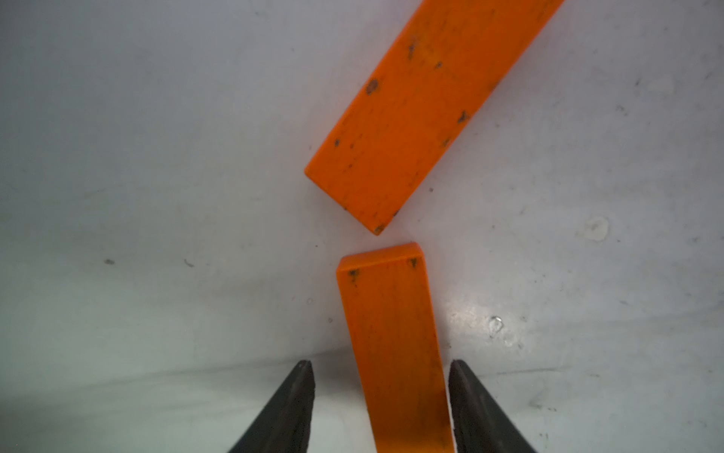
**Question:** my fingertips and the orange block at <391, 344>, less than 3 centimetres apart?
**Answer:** Yes

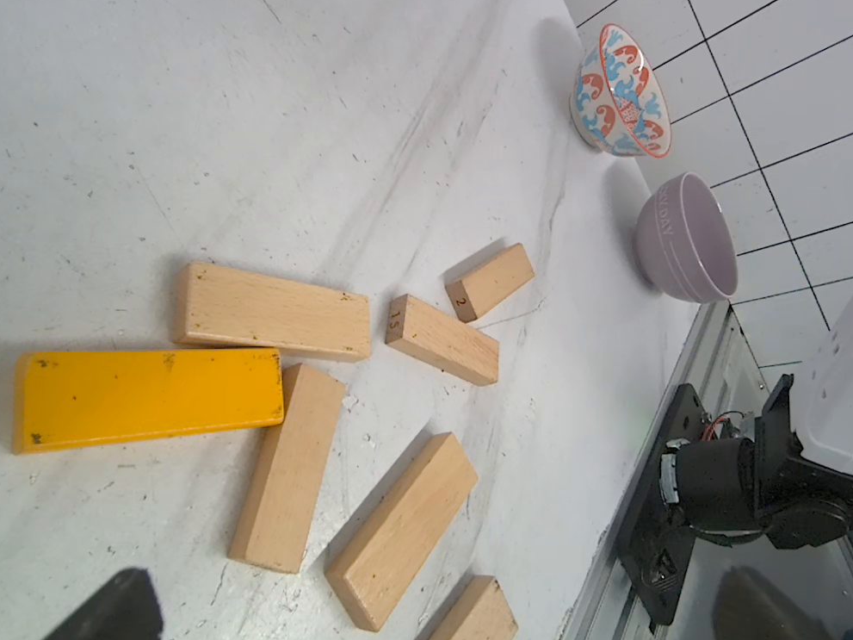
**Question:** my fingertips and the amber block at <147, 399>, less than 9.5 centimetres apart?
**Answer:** No

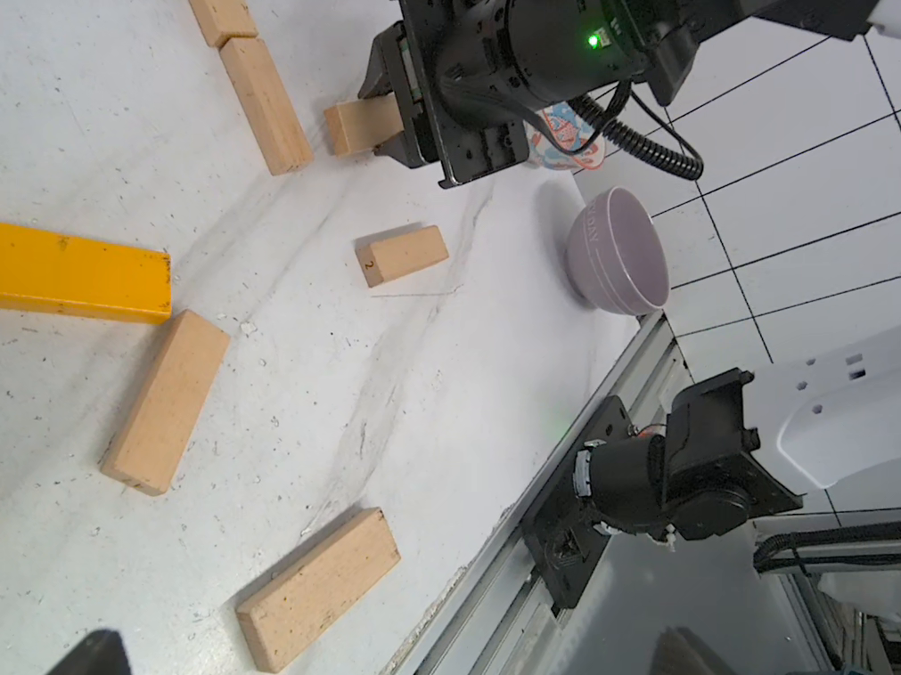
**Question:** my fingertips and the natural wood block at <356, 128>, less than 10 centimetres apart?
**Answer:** No

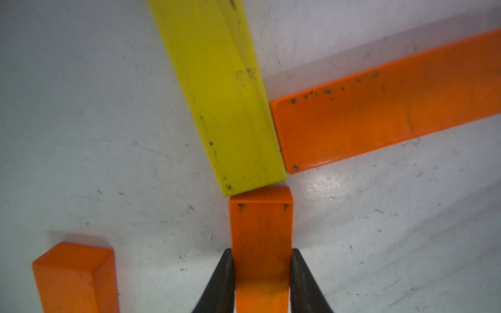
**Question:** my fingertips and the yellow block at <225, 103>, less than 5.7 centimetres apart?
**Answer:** No

